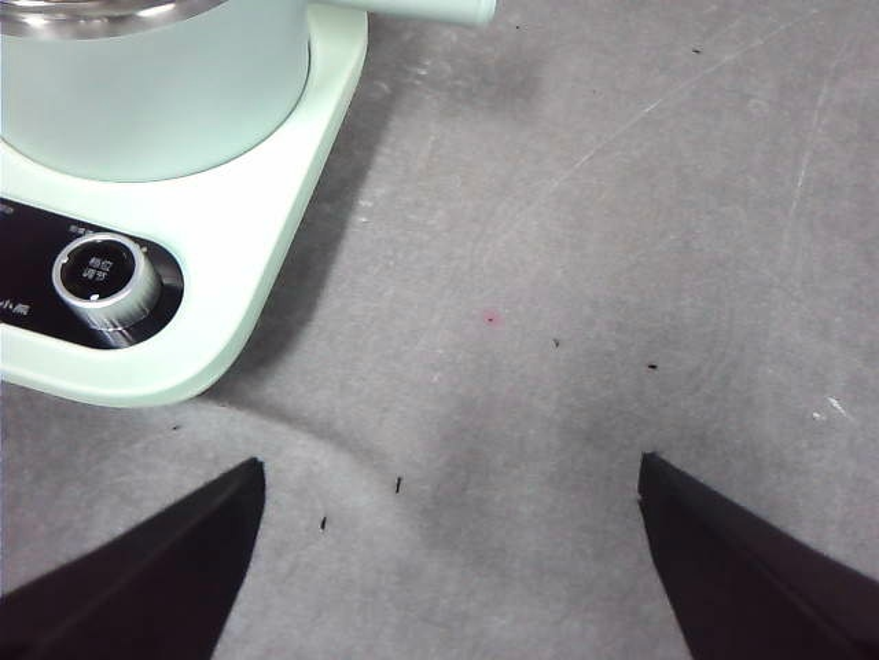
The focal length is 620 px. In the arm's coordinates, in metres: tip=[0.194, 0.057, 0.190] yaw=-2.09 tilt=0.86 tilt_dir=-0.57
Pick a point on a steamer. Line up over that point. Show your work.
Steamer: pixel (151, 95)
Spot straight below the gripper: (424, 574)
Error right in the image ≈ -0.111 m
Error up in the image ≈ 0.153 m
Image right, in the arm's axes = (cos(yaw), sin(yaw)) = (cos(-2.09), sin(-2.09)) = (-0.496, -0.868)
Image up, in the arm's axes = (-sin(yaw), cos(yaw)) = (0.868, -0.496)
Move = error right * image right + error up * image up = -0.111 * (-0.496, -0.868) + 0.153 * (0.868, -0.496) = (0.188, 0.020) m
Target = tip + move = (0.194, 0.057) + (0.188, 0.020) = (0.382, 0.077) m
Distance to move = sqrt(0.188^2 + 0.020^2) = 0.189 m
Lined up before moving (within 0.02 m)? 0.189 >= 0.02, so no
